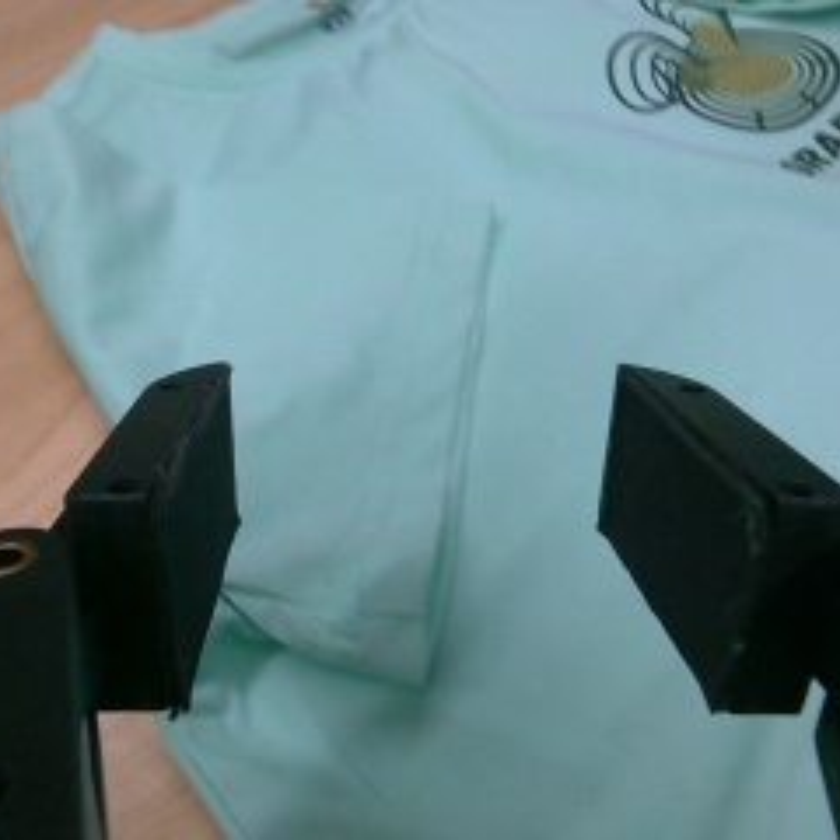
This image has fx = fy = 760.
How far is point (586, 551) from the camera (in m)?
0.158
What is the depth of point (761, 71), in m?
0.228
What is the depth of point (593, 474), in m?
0.166
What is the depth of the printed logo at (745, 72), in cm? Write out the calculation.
Physical span ≈ 6.5 cm
Opposite edges: (613, 48), (833, 88)
Span in pixels = √((833 - 613)² + (88 - 48)²) = 224 px
Depth = focal length × physical span / span in pixels = 760 × 6.5 / 224 = 22.1 cm
